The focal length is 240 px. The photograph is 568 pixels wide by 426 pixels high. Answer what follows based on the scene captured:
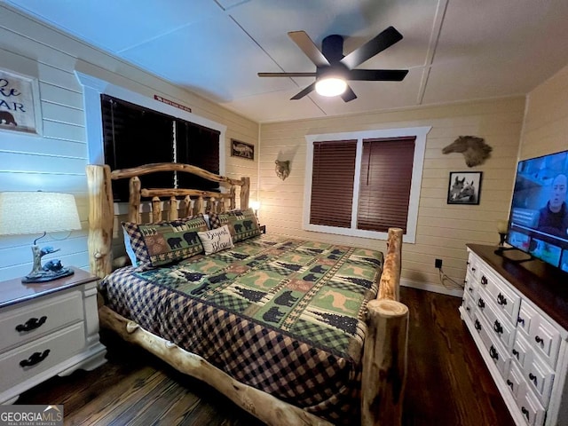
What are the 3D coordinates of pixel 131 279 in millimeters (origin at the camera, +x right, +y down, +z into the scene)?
(-1175, 511, 1819)

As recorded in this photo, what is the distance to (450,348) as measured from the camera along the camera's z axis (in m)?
2.07

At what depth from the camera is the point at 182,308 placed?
1491 millimetres

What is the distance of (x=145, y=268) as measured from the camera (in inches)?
75.7

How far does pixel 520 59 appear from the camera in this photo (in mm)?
1923

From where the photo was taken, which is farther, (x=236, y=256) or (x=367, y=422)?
(x=236, y=256)

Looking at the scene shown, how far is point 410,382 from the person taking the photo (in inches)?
67.9

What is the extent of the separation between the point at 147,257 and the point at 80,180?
84 cm

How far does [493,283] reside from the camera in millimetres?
1854

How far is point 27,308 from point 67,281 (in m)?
0.22

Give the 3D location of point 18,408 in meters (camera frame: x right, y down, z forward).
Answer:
(-1.53, 1.13, 1.35)

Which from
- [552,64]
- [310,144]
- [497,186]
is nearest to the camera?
[552,64]

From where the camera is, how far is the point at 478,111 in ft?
9.28

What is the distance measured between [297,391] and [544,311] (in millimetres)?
1314

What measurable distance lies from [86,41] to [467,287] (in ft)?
13.6

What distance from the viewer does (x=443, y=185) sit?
3055 mm

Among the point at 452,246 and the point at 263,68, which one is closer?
the point at 263,68

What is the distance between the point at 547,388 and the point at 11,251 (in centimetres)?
327

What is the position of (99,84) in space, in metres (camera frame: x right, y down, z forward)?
(-1.55, -1.08, 1.99)

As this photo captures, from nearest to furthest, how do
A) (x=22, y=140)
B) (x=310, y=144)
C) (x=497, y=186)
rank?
(x=22, y=140)
(x=497, y=186)
(x=310, y=144)

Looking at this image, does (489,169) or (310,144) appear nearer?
(489,169)

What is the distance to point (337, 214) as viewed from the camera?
12.2 ft

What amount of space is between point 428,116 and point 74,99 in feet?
12.3
